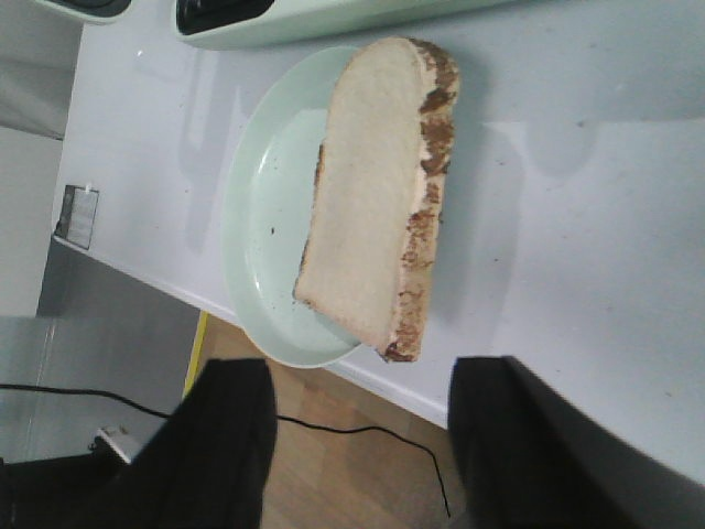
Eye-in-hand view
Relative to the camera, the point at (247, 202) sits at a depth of 36 cm.
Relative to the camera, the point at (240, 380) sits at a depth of 10 cm.
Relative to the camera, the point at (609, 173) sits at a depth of 20 cm.
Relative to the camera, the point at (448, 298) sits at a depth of 24 cm.
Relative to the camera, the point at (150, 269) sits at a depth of 48 cm.
